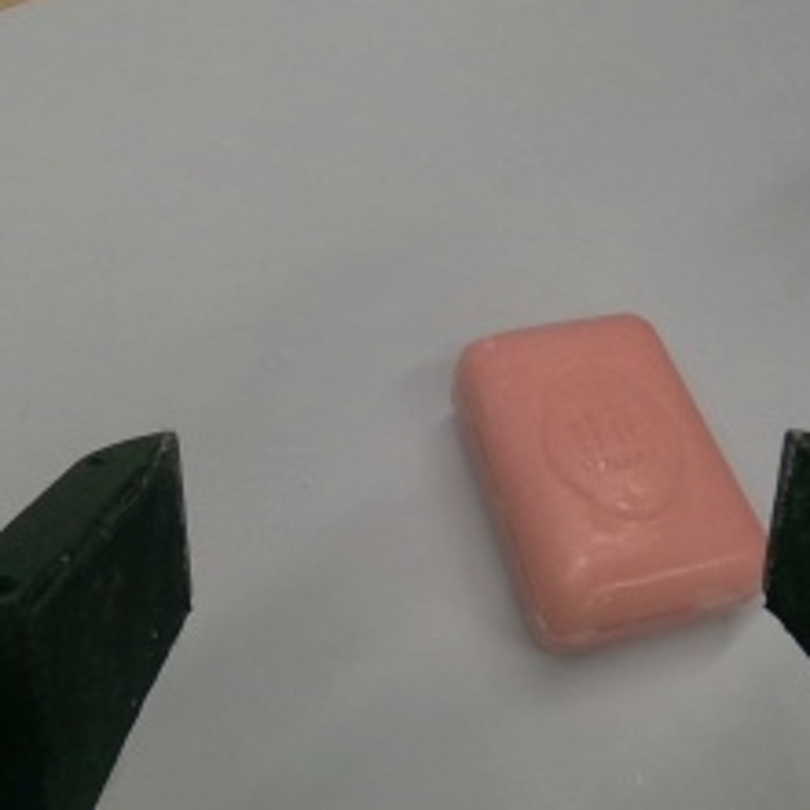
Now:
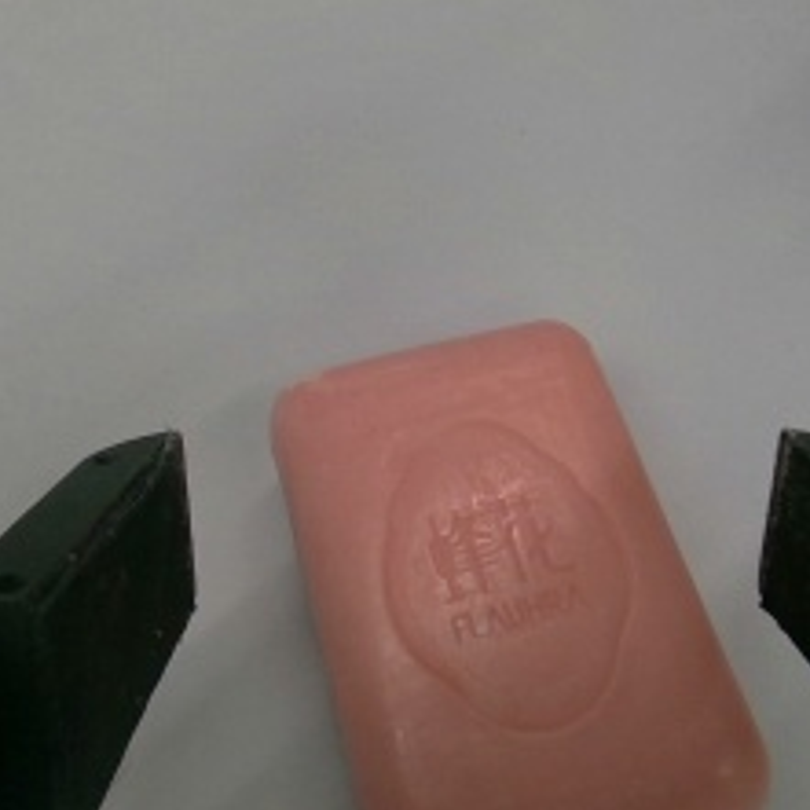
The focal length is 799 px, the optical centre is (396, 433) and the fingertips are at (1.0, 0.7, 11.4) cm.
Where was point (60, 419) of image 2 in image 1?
[295, 378]
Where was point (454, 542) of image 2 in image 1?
[584, 425]
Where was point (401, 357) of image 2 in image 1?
[541, 330]
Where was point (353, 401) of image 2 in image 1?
[515, 351]
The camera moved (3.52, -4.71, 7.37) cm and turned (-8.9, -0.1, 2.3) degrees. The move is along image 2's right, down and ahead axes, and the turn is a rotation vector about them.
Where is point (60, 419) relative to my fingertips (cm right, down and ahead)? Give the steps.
In image 1: (295, 378)
Lens distortion: small
Corrected for the turn = (295, 378) rotated by (8.9, 0.1, -2.3) degrees = (289, 255)
Parallax in x = 289 - 60 = 229 px
Pixels from centre = 289 - 396 = -107 px
Depth = (focal length * move right - pixels from centre * move ahead) / parallax = (799 * 3.52 - (-107) * 7.37) / 229 = (2812.48 - (-788.59)) / 229 = 3601.07 / 229 = 15.7 cm
Right of the camera = (x - centre x) * depth / focal length = (60 - 396) * 15.7 / 799 = -6.6 cm
Down from the camera = (y - centre y) * depth / focal length = (419 - 433) * 15.7 / 799 = -0.3 cm
Offset = (right, down, depth) - fingertips = (-6.6, -0.3, 15.7) - (1.0, 0.7, 11.4) = (-7.6, -1.0, 4.3) cm
Between the fingers? no
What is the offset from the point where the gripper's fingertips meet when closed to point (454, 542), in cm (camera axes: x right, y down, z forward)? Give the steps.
In image 1: (584, 425)
Lens distortion: small
Corrected for the turn = (584, 425) rotated by (8.9, 0.1, -2.3) degrees = (585, 292)
Parallax in y = 292 - 542 = -250 px
Pixels from centre = 292 - 433 = -141 px
Depth = (focal length * move down - pixels from centre * move ahead) / parallax = (799 * (-4.71) - (-141) * 7.37) / (-250) = (-3763.29 - (-1039.17)) / (-250) = -2724.12 / (-250) = 10.9 cm
Right of the camera = (x - centre x) * depth / focal length = (454 - 396) * 10.9 / 799 = 0.8 cm
Down from the camera = (y - centre y) * depth / focal length = (542 - 433) * 10.9 / 799 = 1.5 cm
Offset = (right, down, depth) - fingertips = (0.8, 1.5, 10.9) - (1.0, 0.7, 11.4) = (-0.2, 0.8, -0.5) cm
Between the fingers? yes
